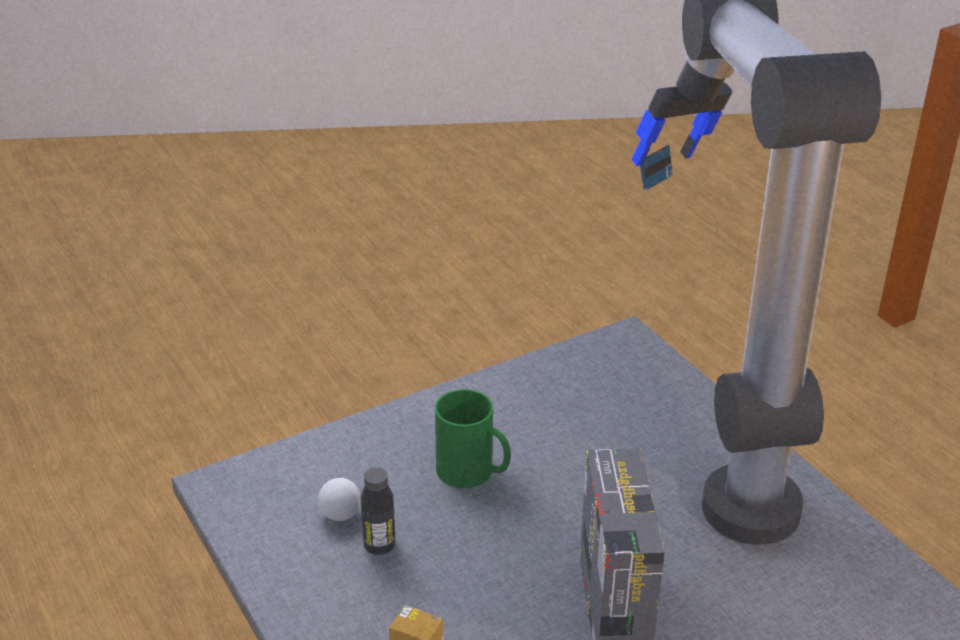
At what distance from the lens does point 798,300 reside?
59.97 inches

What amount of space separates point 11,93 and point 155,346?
128.6 centimetres

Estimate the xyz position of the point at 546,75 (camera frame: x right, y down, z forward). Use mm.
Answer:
(211, -775, 4128)

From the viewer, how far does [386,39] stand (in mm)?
4013

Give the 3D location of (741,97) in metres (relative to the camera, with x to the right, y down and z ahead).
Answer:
(0.849, -0.722, 4.230)

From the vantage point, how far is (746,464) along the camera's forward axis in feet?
5.48

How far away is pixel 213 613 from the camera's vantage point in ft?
8.19

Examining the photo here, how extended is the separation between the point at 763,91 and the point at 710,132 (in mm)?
598

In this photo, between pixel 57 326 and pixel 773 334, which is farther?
pixel 57 326

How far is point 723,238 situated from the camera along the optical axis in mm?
3626

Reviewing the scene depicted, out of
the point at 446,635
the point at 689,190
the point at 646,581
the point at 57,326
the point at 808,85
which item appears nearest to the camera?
the point at 808,85

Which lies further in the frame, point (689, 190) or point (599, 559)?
point (689, 190)

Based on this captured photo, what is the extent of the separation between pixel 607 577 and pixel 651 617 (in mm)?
88

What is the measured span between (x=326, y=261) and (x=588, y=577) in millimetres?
2055

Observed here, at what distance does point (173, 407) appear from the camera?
3008mm

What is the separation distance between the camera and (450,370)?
3.13 m

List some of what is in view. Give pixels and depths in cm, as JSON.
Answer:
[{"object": "mug", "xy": [468, 442], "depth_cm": 174.9}, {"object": "ball", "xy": [339, 499], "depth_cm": 170.8}]

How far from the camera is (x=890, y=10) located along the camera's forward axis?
409.9cm
